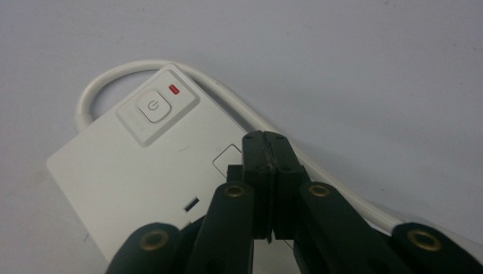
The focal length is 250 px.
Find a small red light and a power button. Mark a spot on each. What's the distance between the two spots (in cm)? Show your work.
Small red light: pixel (173, 88), depth ≈ 13.4 cm
Power button: pixel (153, 105), depth ≈ 13.0 cm
Difference across the image ≈ 1.4 cm
Depth difference = 13.4 - 13.0 = 0.4 cm
Distance = √(difference across the image² + depth difference²) = √(1.4² + 0.4²) = 1.5 cm
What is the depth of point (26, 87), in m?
0.172
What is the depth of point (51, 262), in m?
0.132
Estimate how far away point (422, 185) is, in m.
0.133
